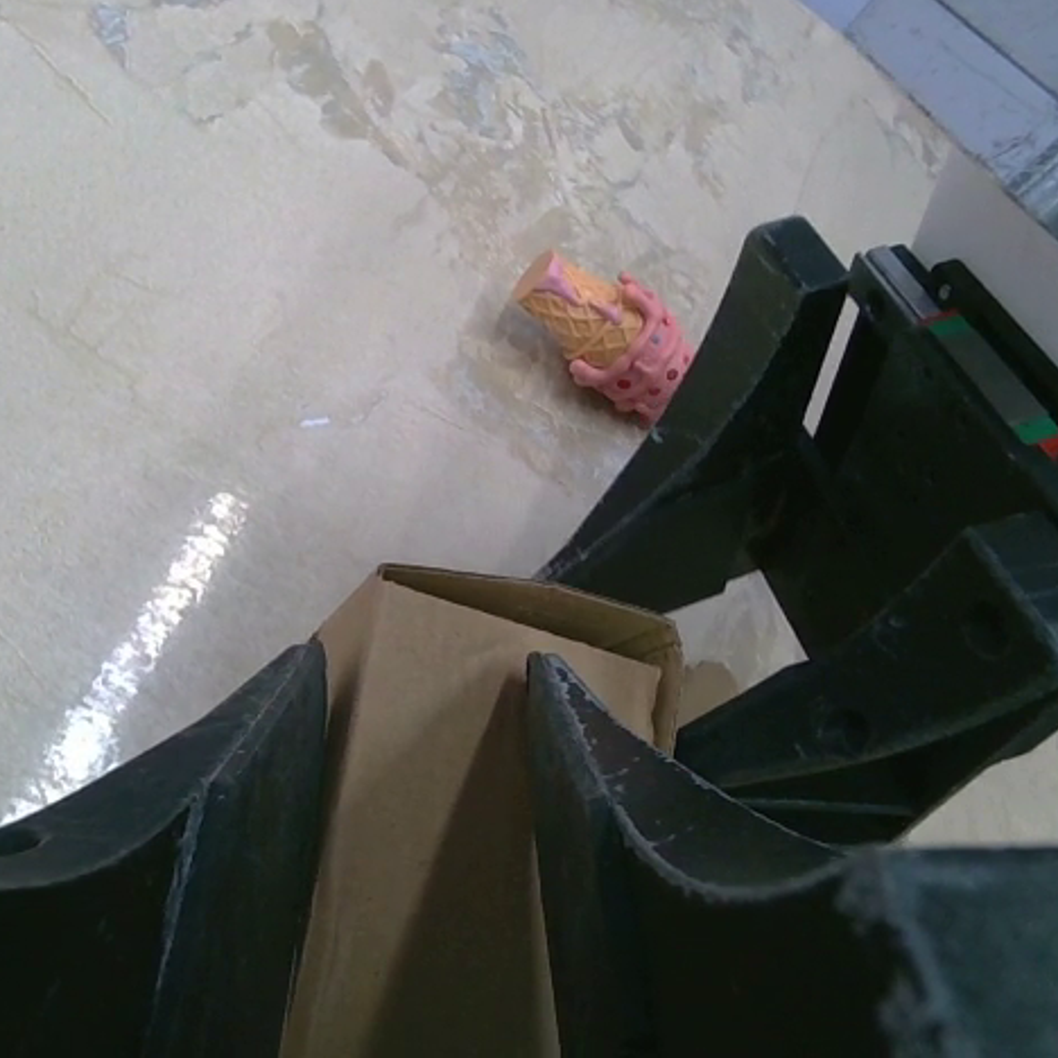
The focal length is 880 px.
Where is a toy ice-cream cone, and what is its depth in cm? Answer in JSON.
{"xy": [591, 322], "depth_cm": 29.3}
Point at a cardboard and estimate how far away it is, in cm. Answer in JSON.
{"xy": [426, 961], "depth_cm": 12.7}
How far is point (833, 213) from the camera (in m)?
0.43
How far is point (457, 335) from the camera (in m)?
0.31
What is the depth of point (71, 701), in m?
0.21
